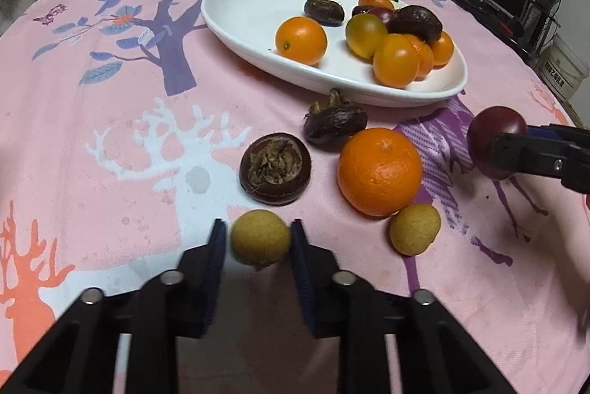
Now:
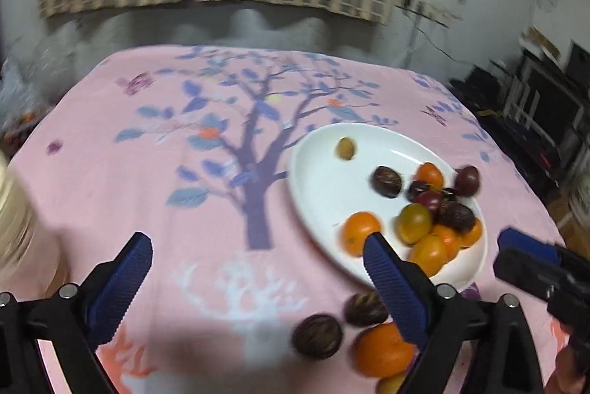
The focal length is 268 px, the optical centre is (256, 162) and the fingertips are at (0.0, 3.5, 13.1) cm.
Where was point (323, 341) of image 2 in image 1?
[280, 164]
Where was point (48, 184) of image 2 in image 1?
out of view
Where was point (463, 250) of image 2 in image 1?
[437, 69]
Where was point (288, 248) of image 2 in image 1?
[216, 80]
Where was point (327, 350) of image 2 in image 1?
[291, 178]
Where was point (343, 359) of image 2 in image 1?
[323, 198]
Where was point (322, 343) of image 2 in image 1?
[280, 167]
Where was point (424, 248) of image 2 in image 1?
[386, 46]
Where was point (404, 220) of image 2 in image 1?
[353, 30]
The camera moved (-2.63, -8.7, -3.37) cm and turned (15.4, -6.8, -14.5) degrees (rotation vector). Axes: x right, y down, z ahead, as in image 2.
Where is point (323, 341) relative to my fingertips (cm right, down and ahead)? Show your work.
Same point in image 1: (280, 164)
Lens distortion: too large to triangulate
Depth ≈ 15.4 cm
Right of the camera ≈ 4.7 cm
Down from the camera ≈ 12.6 cm
From the fingertips = (right, down, depth) - fingertips = (4.7, 12.6, 15.4) - (0.0, 3.5, 13.1) = (4.7, 9.1, 2.3) cm
Is that point where the fingertips would close? no
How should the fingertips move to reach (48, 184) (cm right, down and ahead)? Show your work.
Same point in image 1: out of view, so can't triangulate
Depth ≈ 23.9 cm
Right of the camera ≈ -24.1 cm
Down from the camera ≈ 2.5 cm
From the fingertips = (right, down, depth) - fingertips = (-24.1, 2.5, 23.9) - (0.0, 3.5, 13.1) = (-24.1, -1.0, 10.8) cm
Is that point where the fingertips would close? no
